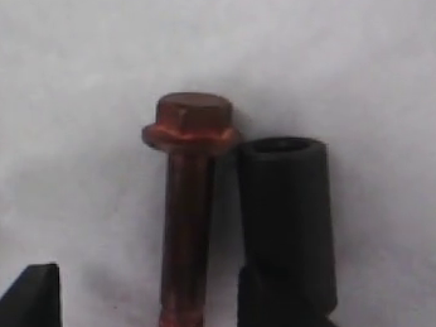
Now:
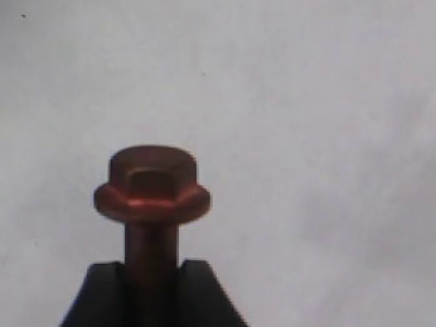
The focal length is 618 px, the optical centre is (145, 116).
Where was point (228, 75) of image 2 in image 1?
out of view
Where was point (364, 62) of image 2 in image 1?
out of view
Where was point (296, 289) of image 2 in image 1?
out of view
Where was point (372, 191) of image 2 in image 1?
out of view
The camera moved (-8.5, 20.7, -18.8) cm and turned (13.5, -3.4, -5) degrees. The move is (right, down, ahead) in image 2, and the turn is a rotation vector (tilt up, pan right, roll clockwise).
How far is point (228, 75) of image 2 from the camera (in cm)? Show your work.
Match in image 1: out of view, so can't triangulate
Estimated depth ≈ 31.0 cm
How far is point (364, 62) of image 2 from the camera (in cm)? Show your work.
Match in image 1: out of view, so can't triangulate
Estimated depth ≈ 30.4 cm
